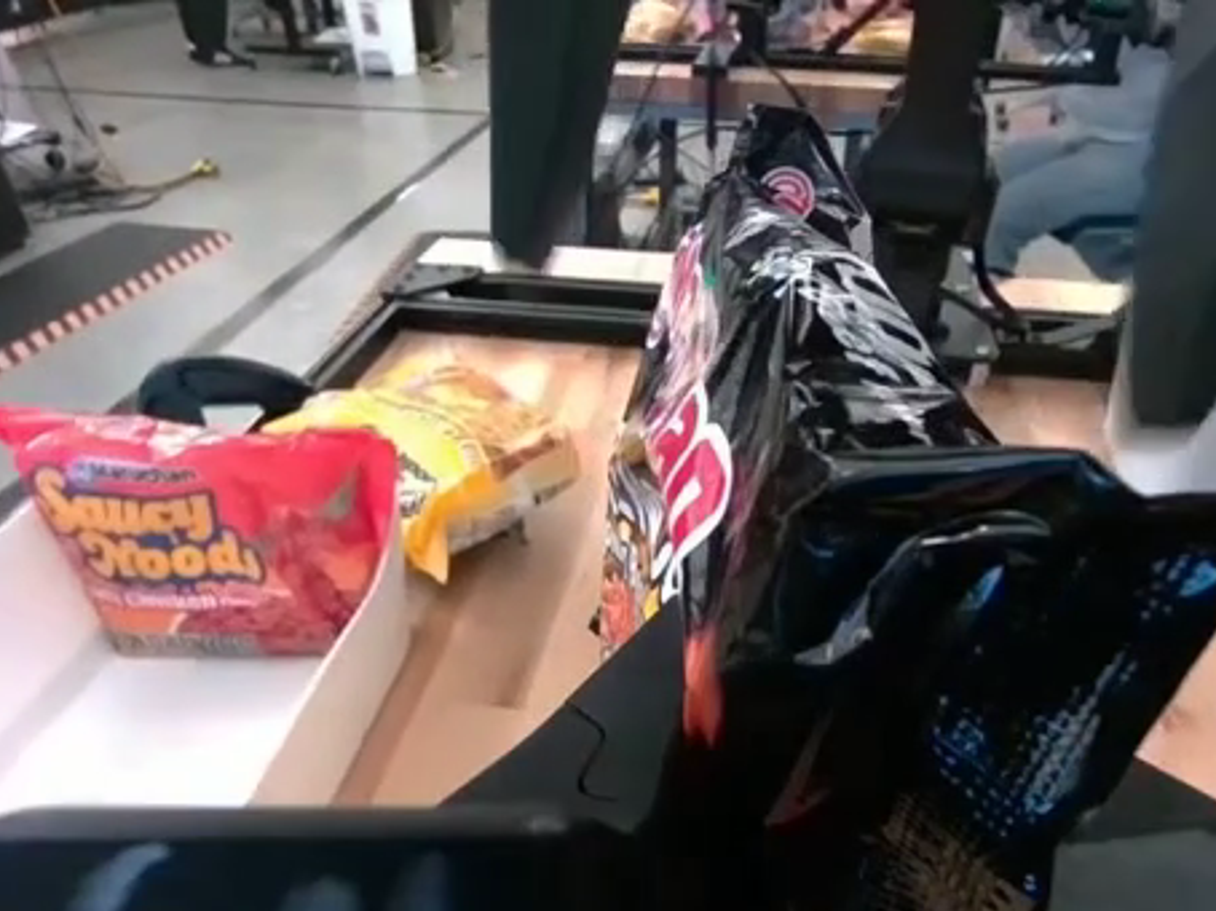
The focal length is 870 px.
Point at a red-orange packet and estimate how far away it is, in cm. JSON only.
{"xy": [218, 526], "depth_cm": 32.4}
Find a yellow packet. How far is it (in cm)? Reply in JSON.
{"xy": [486, 451], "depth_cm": 41.7}
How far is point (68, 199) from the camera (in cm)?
345.6
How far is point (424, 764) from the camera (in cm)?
33.7
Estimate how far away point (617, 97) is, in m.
1.578
